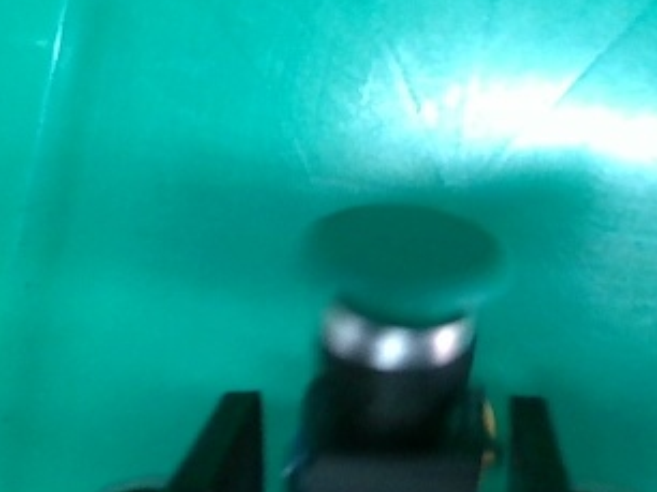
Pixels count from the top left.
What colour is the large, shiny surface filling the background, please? The large surface is a bluish green.
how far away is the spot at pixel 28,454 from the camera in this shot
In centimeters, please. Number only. 22.4
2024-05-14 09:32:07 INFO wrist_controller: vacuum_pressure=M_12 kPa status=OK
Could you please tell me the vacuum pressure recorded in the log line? M_12 kPa
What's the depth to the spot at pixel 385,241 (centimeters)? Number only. 16.4
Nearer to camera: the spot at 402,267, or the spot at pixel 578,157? spot at 402,267
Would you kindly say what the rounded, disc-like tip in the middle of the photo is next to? A shiny metallic band.
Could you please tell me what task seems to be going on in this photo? A tool with a rounded tip seems to be held over or against a smooth, empty surface, though its exact purpose isn't clear.
